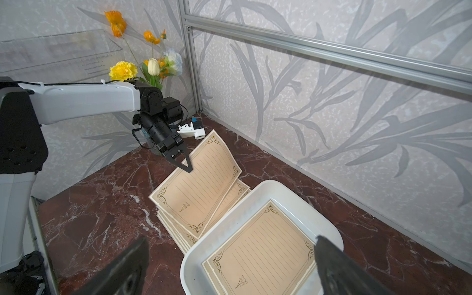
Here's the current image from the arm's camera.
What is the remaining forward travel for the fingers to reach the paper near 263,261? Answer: 20.3 cm
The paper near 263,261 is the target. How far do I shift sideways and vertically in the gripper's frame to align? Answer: 8.3 cm to the right, then 35.2 cm down
